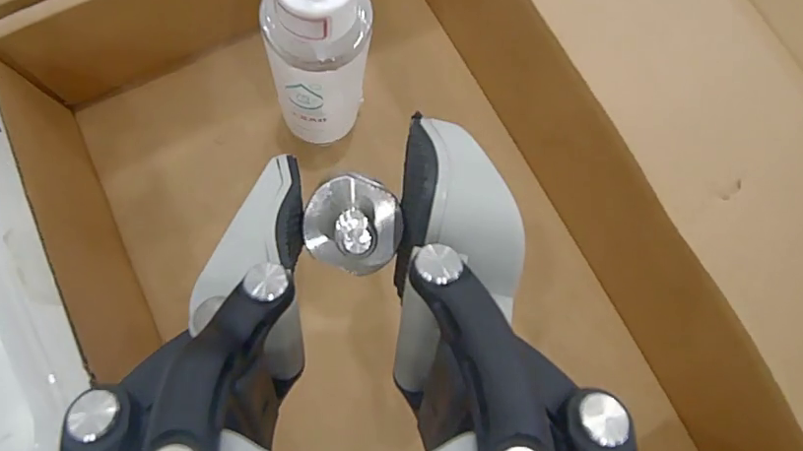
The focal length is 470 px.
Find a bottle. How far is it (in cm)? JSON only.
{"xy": [317, 9], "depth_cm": 14.0}
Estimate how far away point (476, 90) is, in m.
0.260
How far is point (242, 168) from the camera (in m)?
0.241
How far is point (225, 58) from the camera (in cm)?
25.5
